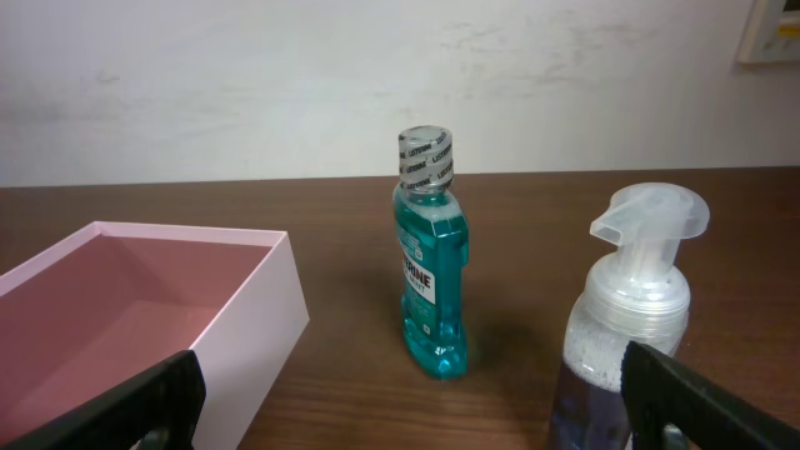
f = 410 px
what sideways move puts the gripper in line with the mouthwash bottle near (x=429, y=216)? Reply in plain English.
Probably 0.7 inches right.

How far ahead along the tool axis is the mouthwash bottle near (x=429, y=216) from the TCP? Reply in plain English.
Roughly 5.8 inches ahead of the tips.

